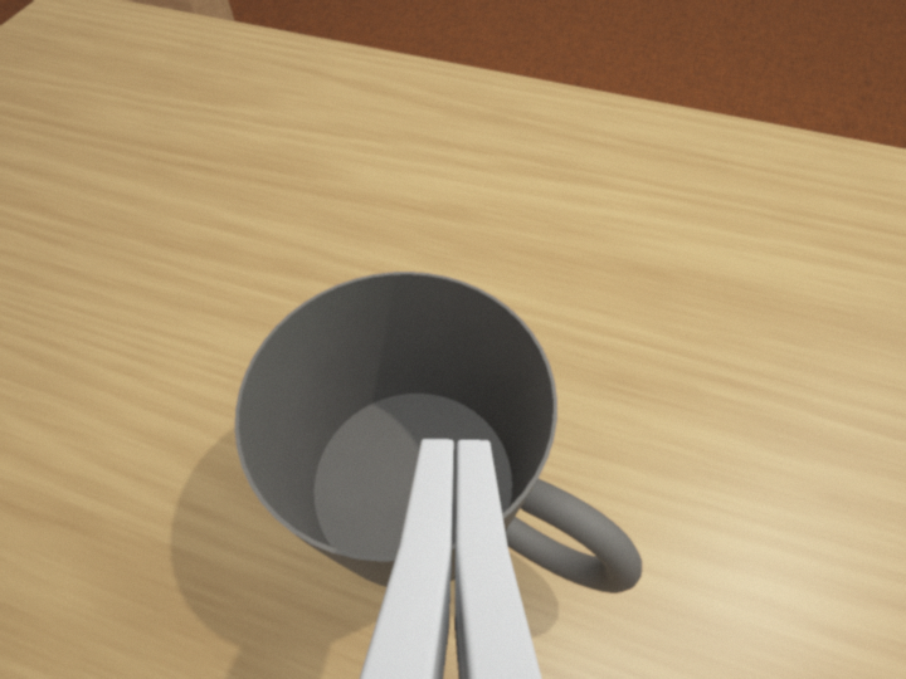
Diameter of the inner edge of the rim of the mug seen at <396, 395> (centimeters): 8.7 centimeters
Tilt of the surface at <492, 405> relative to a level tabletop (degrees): 84 deg
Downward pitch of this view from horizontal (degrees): 57 deg
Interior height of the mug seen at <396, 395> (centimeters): 6.8 centimeters
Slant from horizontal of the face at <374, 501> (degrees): 0 deg
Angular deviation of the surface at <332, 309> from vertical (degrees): 4 deg
